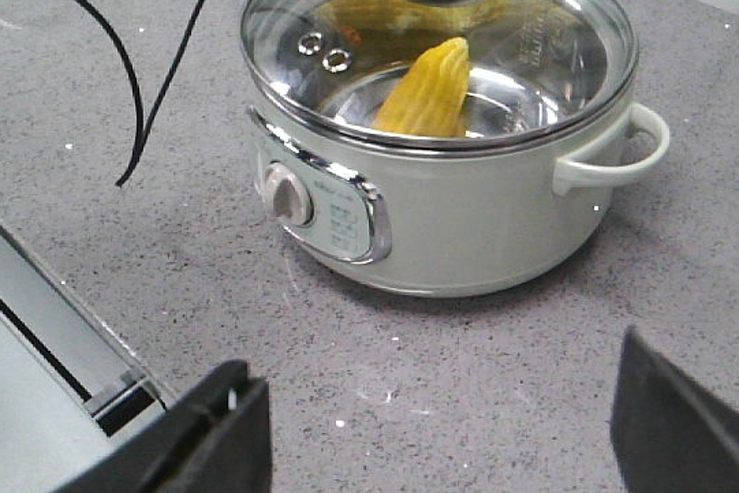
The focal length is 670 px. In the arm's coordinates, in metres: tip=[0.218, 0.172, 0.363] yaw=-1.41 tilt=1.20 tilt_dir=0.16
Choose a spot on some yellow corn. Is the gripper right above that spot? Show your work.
Yellow corn: at (426, 92)
Spot straight below the gripper: below the image
Error right in the image ≈ -0.003 m
Error up in the image ≈ 0.319 m
Image right, in the arm's axes = (cos(yaw), sin(yaw)) = (cos(-1.41), sin(-1.41)) = (0.160, -0.987)
Image up, in the arm's axes = (-sin(yaw), cos(yaw)) = (0.987, 0.160)
Move = error right × image right + error up × image up = -0.003 × (0.160, -0.987) + 0.319 × (0.987, 0.160) = (0.314, 0.054) m
New position = tip + move = (0.218, 0.172) + (0.314, 0.054) = (0.532, 0.226) m
Distance to move = √(0.314² + 0.054²) = 0.319 m
Lined up (within 0.02 m)? 0.319 ≥ 0.02, so no
